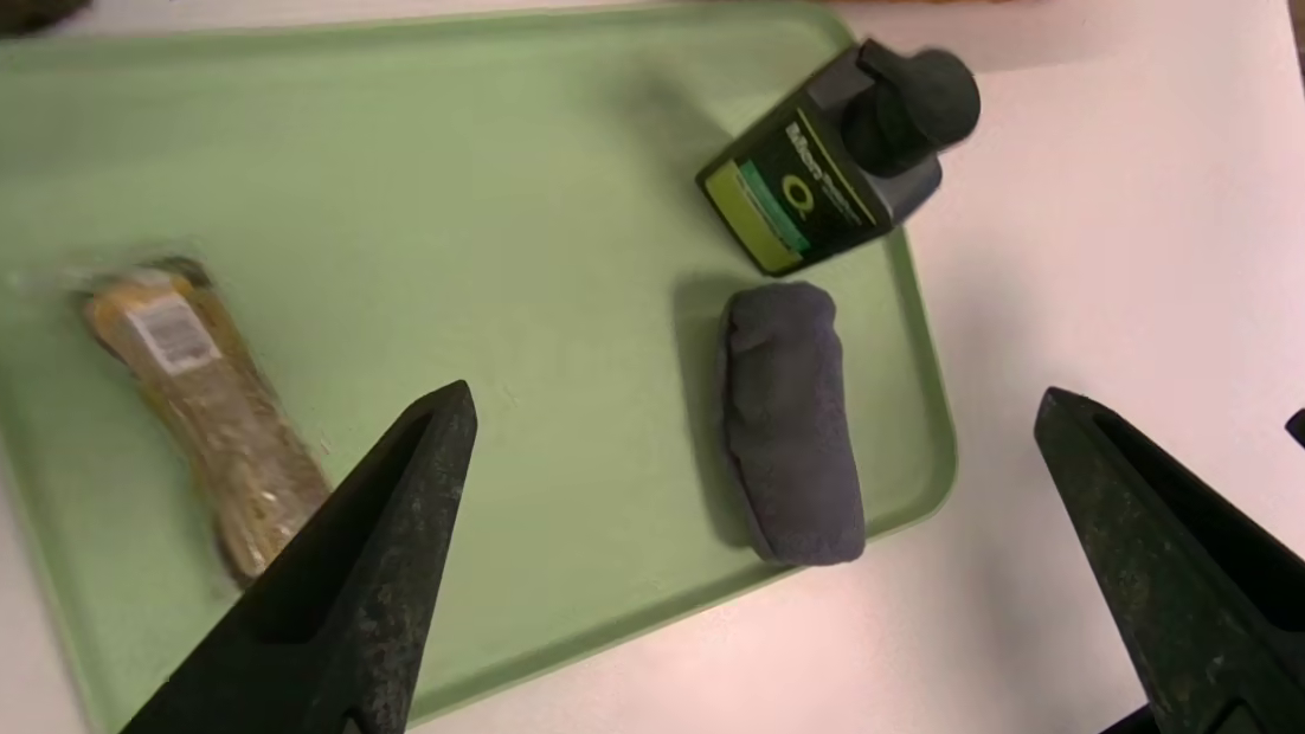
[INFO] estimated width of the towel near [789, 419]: 56 mm
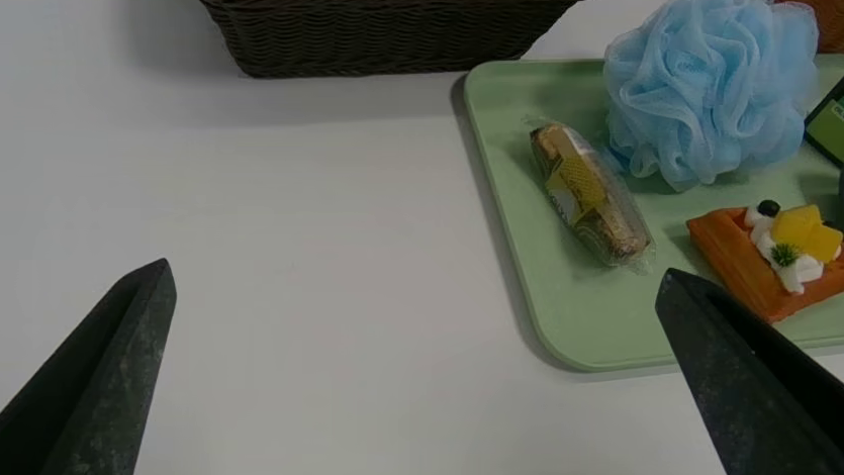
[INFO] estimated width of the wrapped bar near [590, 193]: 43 mm
